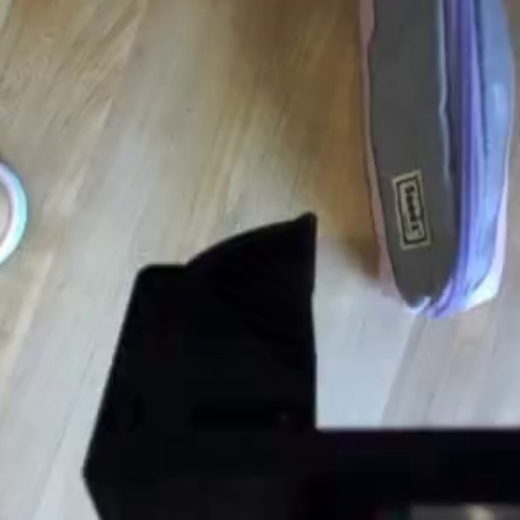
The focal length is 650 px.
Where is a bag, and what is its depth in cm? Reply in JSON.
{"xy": [433, 15], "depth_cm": 31.5}
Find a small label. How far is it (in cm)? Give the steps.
Position in the image: (409, 181)
Edges: (406, 174), (416, 247)
Span in pixels = √((416 − 406)² + (247 − 174)²) = 74 px
Actual span ≈ 3.8 cm
Depth = focal length × actual span / span in pixels = 650 × 3.8 / 74 = 33.4 cm
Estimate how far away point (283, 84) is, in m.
0.414
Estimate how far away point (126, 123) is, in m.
0.420
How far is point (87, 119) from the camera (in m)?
0.422
